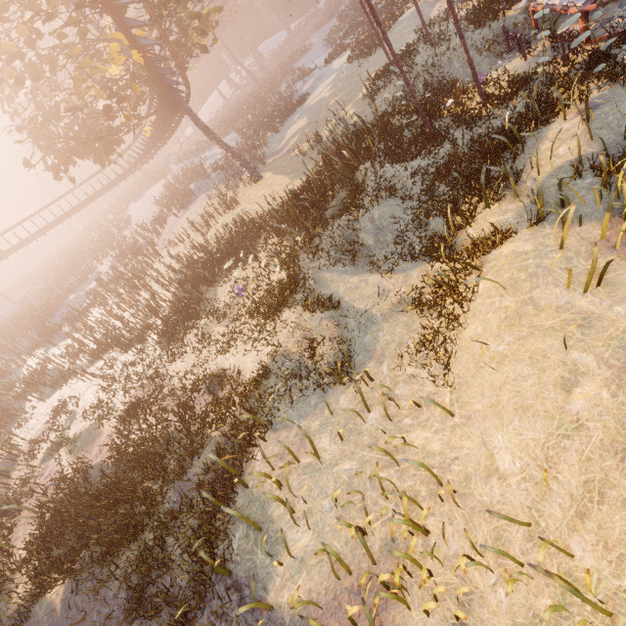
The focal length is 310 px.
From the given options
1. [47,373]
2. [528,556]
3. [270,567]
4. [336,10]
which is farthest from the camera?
[336,10]

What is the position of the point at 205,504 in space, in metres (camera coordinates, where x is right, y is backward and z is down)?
(-2.61, -7.61, 4.65)

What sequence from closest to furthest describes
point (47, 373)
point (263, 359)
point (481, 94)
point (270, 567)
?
point (270, 567) < point (263, 359) < point (481, 94) < point (47, 373)

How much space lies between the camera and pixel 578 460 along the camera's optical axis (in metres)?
4.68

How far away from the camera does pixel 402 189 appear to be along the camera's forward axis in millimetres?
12031

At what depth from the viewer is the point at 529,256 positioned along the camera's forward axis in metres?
7.09

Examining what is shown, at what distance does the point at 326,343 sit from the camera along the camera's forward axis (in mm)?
9383

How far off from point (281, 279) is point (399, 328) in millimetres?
5292

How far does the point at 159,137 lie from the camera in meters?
26.5

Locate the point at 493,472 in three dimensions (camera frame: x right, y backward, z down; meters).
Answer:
(3.19, -5.54, 2.83)

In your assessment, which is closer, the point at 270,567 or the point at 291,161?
the point at 270,567

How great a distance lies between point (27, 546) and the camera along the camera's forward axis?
9.39 meters

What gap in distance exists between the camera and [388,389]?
797cm

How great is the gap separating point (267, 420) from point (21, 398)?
669 inches

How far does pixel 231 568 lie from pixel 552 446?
6364mm

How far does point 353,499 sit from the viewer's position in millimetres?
6559

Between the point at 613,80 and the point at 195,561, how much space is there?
16435 millimetres

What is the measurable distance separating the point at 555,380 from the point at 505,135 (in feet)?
28.6

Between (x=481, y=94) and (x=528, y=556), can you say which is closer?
(x=528, y=556)

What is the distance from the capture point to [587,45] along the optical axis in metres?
9.78

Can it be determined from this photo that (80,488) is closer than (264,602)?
No

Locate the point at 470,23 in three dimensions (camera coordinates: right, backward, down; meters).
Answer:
(7.72, -15.30, -14.13)

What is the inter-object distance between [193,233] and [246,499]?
19.9m
